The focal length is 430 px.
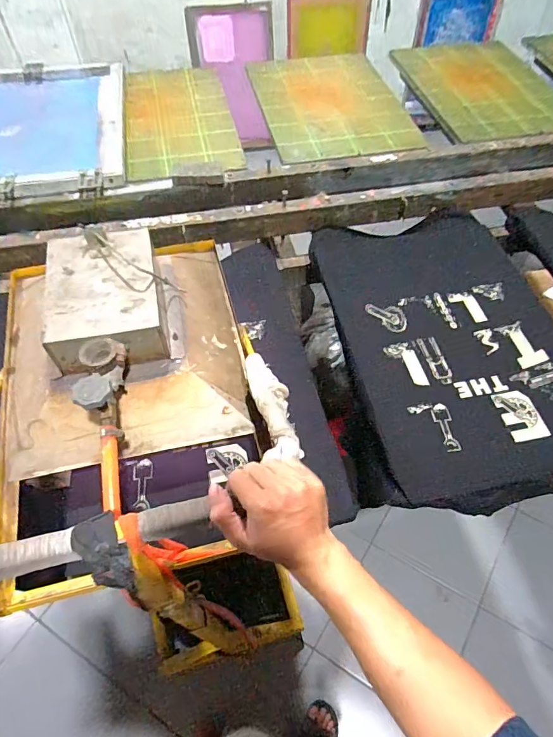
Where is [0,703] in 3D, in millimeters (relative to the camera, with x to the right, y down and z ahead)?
(-833, 1016, 1177)

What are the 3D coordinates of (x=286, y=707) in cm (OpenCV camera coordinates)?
(3.0, 96.3, 107.4)

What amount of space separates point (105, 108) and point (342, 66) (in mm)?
712

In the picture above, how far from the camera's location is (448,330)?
82.5 cm

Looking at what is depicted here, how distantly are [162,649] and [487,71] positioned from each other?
1.963 meters

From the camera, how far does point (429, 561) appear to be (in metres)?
1.696

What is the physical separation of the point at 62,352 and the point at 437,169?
96.2 centimetres

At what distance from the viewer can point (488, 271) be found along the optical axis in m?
0.962

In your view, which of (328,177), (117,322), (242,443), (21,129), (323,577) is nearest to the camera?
(323,577)

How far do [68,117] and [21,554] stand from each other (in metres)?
1.278

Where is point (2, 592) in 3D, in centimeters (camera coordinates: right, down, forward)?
(-33.0, 27.4, 49.3)

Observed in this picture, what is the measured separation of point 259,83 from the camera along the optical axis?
142.5 centimetres

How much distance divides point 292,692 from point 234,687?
169 mm

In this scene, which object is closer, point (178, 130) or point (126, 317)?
point (126, 317)

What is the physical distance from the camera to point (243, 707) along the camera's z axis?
106.9 cm

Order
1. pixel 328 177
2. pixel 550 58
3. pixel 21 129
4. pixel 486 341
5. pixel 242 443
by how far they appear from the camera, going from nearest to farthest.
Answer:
1. pixel 242 443
2. pixel 486 341
3. pixel 328 177
4. pixel 21 129
5. pixel 550 58

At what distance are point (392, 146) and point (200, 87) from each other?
635 millimetres

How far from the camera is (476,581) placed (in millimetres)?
1582

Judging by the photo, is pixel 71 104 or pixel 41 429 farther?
pixel 71 104

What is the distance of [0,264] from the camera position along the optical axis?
3.108 feet

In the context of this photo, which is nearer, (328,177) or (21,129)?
(328,177)

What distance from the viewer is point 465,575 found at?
1.622m

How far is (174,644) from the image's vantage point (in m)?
1.166
